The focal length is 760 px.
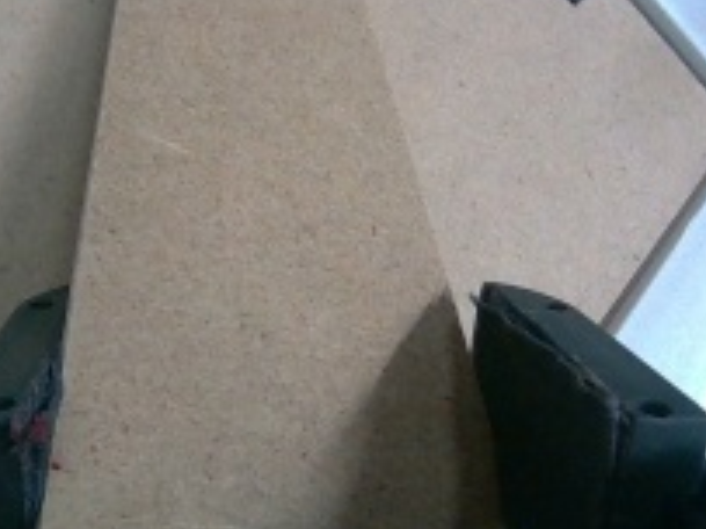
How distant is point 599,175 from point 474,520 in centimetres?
10.6

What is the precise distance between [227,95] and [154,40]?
1.4 centimetres

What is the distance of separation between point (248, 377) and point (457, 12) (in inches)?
4.40

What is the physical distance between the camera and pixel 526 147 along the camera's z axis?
0.539 ft

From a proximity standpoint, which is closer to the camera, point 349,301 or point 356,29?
point 349,301

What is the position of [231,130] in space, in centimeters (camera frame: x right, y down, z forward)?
(-1.6, -1.8, 10.1)

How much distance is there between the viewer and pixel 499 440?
0.090m

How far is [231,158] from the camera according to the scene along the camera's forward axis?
0.321ft

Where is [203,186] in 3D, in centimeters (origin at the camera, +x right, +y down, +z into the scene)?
(-1.9, -1.0, 9.4)

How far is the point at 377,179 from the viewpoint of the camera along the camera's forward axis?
10.6 cm

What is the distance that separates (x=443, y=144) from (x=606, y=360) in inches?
3.12

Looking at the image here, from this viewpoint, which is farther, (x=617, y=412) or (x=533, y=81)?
(x=533, y=81)

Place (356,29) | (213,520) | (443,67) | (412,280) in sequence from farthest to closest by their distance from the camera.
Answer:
(443,67) > (356,29) > (412,280) > (213,520)

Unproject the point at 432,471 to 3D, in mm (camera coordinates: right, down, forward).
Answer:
(9, 23, 85)

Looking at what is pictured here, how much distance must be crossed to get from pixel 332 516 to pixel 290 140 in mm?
50

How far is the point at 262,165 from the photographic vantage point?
0.099 meters

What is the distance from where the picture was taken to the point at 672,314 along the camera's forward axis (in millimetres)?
164

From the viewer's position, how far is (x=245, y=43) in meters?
0.113

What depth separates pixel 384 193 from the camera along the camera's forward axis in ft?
0.343

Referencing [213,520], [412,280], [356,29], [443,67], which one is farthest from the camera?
[443,67]

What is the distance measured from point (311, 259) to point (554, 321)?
0.029m

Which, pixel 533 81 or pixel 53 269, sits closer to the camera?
pixel 53 269

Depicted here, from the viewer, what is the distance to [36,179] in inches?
4.60
